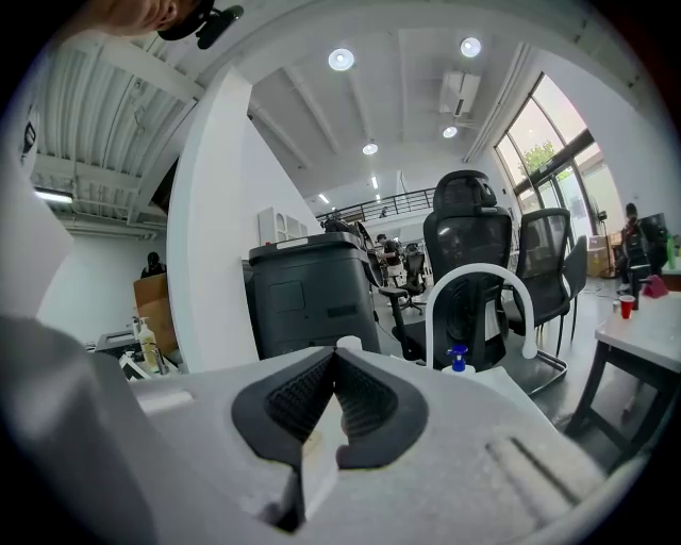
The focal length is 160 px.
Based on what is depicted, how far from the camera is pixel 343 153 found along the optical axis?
5045 mm

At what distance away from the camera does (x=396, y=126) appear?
3992 millimetres

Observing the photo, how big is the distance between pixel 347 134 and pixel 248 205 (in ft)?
15.76

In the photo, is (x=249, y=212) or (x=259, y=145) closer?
(x=249, y=212)

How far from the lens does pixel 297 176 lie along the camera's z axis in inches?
221.45

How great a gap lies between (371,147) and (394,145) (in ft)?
3.67

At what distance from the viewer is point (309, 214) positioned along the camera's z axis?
3530 mm

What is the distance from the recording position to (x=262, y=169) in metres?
2.10

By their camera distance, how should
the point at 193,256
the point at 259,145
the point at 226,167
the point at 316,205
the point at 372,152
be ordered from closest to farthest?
the point at 193,256 < the point at 226,167 < the point at 259,145 < the point at 372,152 < the point at 316,205

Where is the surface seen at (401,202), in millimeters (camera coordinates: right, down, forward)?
(2238, -2385, 5321)

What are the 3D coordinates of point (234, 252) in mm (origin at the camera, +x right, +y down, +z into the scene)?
(-435, -68, 600)

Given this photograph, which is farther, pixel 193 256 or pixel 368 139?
pixel 368 139

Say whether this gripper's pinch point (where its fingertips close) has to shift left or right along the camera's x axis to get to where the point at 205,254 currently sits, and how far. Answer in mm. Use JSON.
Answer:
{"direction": "left", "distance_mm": 460}

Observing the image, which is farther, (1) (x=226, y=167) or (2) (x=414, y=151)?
(2) (x=414, y=151)

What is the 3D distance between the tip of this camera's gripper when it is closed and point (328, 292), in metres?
0.55

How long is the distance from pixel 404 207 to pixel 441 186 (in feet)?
17.94

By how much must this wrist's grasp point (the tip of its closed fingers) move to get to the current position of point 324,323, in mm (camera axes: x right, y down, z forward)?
(-56, 169, 535)

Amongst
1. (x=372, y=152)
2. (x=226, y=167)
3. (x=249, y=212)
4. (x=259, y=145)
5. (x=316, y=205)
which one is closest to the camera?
(x=226, y=167)

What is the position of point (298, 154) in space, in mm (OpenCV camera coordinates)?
(-1453, -4084, 4950)

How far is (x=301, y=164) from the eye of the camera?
5395 mm

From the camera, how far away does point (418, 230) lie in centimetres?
490.4

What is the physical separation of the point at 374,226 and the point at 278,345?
495.2 centimetres

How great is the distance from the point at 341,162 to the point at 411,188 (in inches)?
105.70

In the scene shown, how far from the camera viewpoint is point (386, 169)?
5056mm

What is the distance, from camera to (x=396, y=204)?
5.24m

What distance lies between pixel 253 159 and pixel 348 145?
4295 millimetres

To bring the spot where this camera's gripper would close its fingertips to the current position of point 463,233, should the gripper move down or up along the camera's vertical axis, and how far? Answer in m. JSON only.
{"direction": "up", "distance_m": 0.178}
